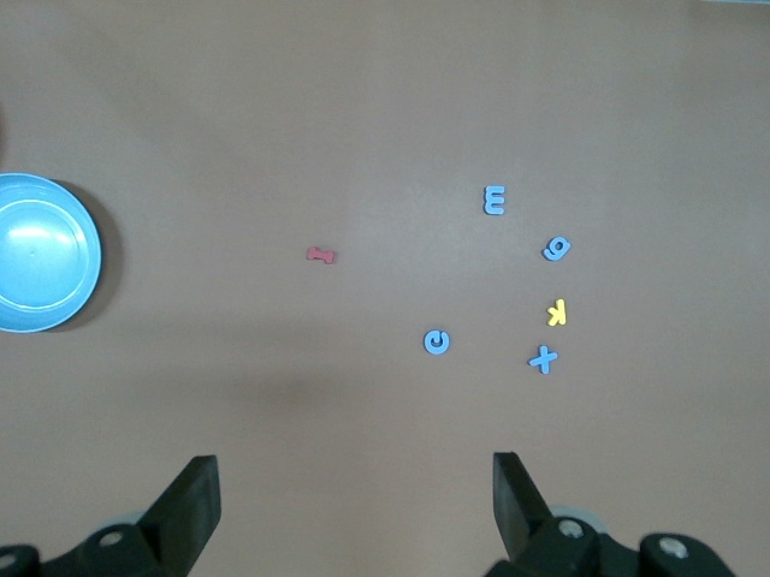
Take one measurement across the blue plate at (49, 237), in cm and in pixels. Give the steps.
True size ≈ 18.2 cm
Edge pixels: (50, 182), (50, 327)
Apparent size = 327 - 182 = 145 px
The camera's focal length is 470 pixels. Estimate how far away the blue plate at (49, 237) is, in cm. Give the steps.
Distance = focal length · true size / apparent size = 470 · 18.2 / 145 = 59.0 cm
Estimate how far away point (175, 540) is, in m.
0.118
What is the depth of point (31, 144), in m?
0.593
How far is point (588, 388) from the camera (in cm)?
62.5
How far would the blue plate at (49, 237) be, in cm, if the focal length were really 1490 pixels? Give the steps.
Distance = focal length · true size / apparent size = 1490 · 18.2 / 145 = 187.0 cm
